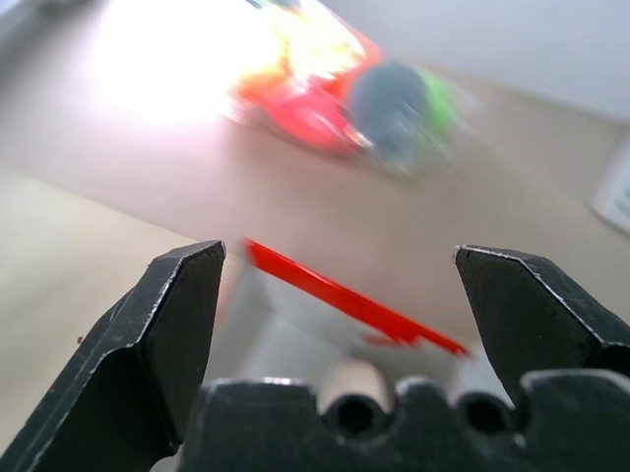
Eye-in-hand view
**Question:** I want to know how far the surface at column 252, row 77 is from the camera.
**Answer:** 326 mm

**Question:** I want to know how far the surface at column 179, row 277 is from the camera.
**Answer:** 71 mm

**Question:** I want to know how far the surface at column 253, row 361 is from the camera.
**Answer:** 244 mm

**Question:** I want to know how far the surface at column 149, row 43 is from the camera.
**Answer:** 456 mm

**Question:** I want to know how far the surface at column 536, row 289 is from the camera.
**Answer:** 70 mm

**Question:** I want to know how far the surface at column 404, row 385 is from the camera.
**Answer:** 55 mm

